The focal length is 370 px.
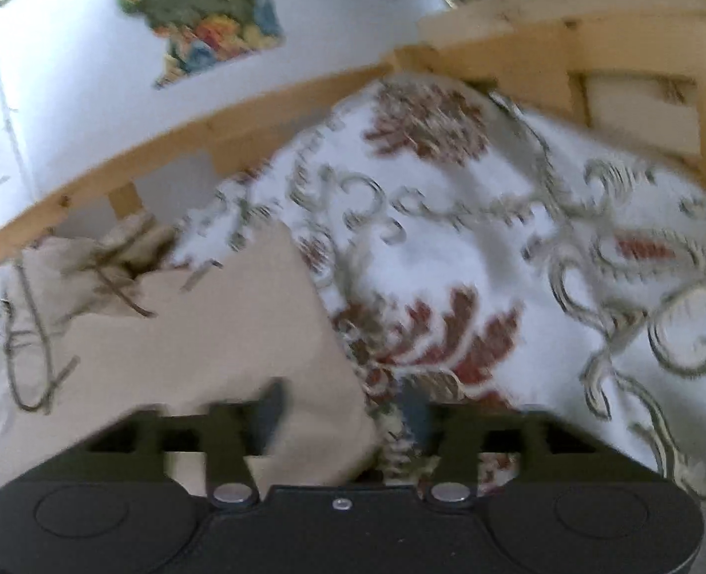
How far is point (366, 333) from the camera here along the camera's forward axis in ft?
0.791

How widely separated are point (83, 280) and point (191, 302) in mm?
169

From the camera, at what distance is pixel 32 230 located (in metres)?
0.480

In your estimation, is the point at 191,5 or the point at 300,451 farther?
the point at 191,5

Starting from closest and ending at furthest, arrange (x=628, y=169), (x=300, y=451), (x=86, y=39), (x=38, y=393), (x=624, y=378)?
(x=624, y=378) → (x=300, y=451) → (x=628, y=169) → (x=38, y=393) → (x=86, y=39)

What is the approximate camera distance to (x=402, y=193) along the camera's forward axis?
319 millimetres

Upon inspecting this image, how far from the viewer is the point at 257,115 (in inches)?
21.00

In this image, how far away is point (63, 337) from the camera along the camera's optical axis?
0.976 feet

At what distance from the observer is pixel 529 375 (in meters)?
0.147

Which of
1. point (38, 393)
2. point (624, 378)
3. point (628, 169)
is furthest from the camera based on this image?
point (38, 393)

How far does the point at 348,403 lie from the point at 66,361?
30.4cm

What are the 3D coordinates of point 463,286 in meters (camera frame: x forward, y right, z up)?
(0.215, 0.066, 0.000)

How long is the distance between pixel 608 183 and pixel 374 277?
19.9 cm

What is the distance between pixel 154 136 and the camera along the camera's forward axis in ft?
1.662

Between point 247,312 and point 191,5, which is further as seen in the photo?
point 191,5

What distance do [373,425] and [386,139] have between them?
0.987ft

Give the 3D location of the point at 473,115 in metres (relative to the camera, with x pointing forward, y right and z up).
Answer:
(0.366, 0.135, 0.191)

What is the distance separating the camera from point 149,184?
536 millimetres

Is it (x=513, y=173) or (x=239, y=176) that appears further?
(x=239, y=176)

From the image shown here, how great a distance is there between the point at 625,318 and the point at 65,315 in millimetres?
456

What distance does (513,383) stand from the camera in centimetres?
15.1

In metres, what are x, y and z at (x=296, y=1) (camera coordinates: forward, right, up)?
(0.518, -0.097, 0.515)

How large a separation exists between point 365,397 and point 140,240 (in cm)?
37.0
